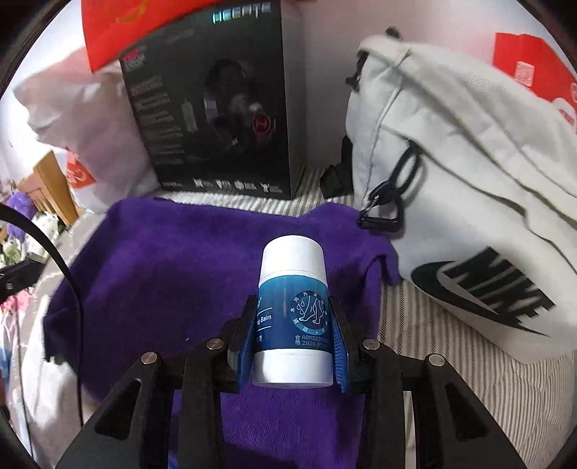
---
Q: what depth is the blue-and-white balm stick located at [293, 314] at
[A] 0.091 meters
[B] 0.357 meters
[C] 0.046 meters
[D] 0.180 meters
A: [A]
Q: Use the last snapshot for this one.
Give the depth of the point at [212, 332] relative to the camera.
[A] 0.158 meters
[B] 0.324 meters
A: [A]
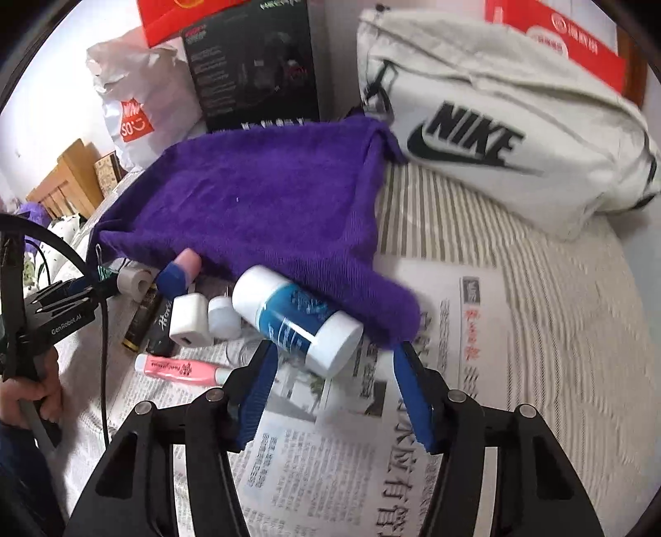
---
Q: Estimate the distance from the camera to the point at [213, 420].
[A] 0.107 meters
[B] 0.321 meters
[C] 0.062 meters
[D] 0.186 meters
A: [C]
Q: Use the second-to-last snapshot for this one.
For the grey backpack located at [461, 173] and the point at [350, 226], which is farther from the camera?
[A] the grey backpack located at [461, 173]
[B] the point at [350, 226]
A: [B]
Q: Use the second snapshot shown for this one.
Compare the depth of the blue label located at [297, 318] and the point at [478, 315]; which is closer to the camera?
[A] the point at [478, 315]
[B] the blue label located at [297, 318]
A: [B]
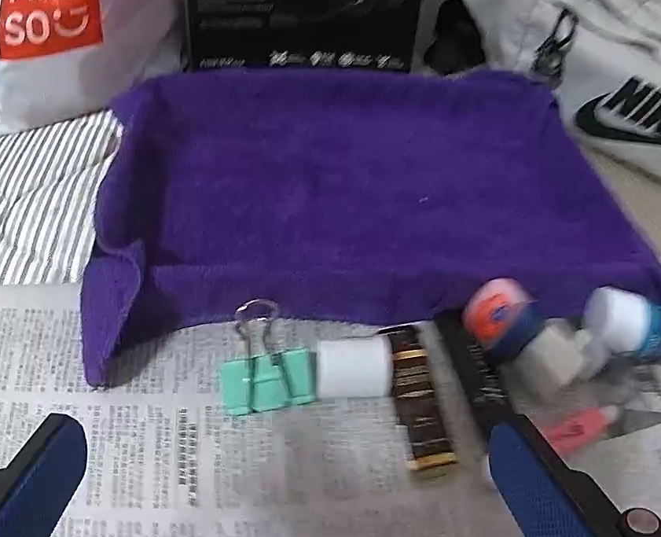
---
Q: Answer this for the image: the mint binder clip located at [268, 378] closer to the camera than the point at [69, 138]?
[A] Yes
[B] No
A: [A]
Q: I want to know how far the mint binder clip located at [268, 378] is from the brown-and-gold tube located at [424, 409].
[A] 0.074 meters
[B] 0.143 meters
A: [A]
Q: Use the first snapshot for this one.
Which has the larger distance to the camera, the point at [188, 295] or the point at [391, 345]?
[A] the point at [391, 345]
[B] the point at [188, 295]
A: [B]
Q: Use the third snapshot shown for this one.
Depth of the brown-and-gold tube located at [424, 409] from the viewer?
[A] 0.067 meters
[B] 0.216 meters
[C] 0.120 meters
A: [B]
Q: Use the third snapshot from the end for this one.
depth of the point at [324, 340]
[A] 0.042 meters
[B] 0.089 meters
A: [B]
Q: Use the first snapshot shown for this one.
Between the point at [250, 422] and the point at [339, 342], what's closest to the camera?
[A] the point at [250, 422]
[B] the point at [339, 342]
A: [B]
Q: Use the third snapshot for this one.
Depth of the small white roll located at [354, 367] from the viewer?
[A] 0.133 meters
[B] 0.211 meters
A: [B]
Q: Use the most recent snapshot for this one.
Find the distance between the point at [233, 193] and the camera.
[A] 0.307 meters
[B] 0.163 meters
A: [A]
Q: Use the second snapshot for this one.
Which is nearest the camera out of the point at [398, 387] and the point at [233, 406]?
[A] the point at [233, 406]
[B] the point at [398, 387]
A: [A]
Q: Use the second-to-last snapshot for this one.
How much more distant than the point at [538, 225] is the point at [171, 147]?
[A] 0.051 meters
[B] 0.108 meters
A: [B]
